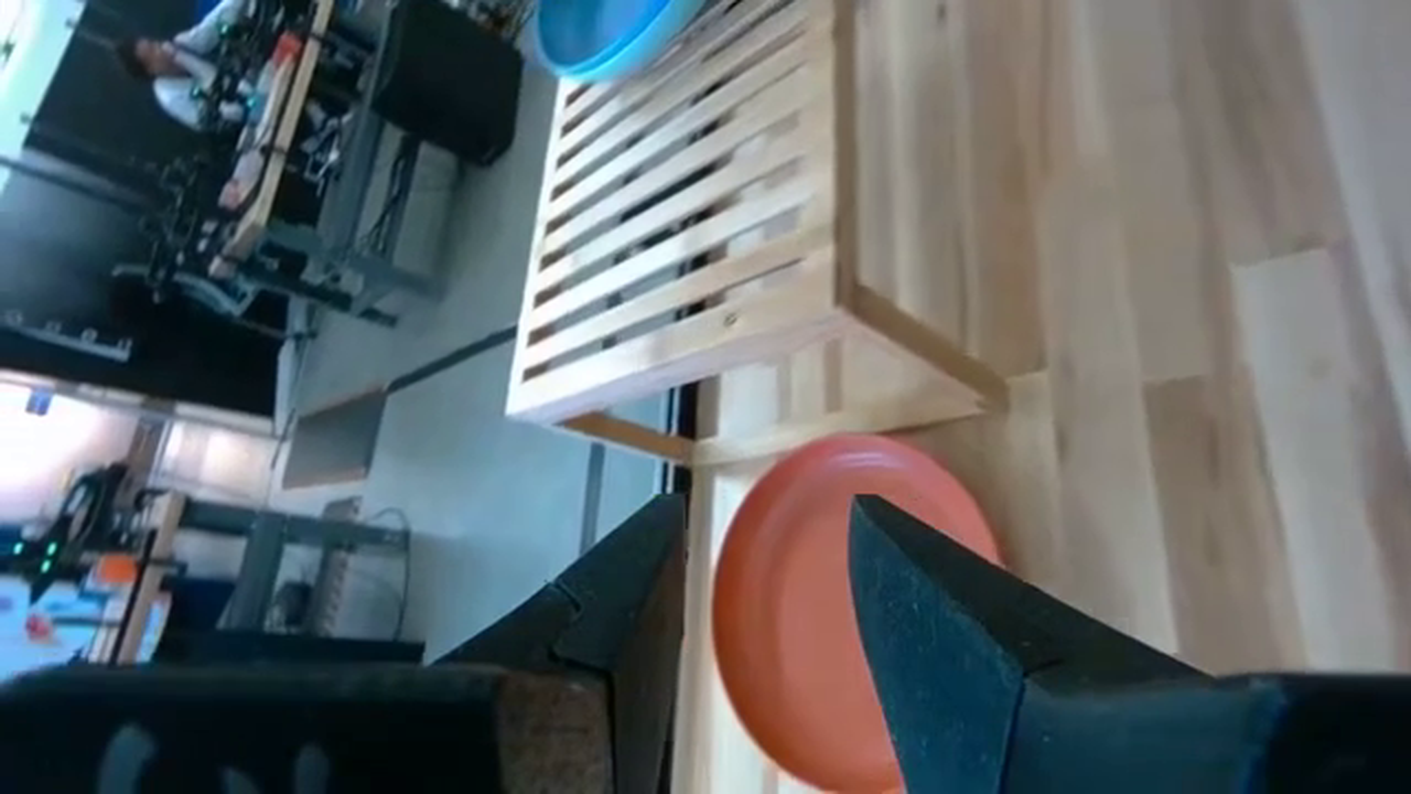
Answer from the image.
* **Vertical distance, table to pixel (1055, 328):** 0 cm
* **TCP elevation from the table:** 30 cm
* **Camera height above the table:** 38 cm
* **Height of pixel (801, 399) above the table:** 0 cm
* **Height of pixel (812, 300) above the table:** 17 cm
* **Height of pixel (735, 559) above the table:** 3 cm
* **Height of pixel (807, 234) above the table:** 17 cm
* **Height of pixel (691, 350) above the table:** 17 cm
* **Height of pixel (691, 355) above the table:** 17 cm
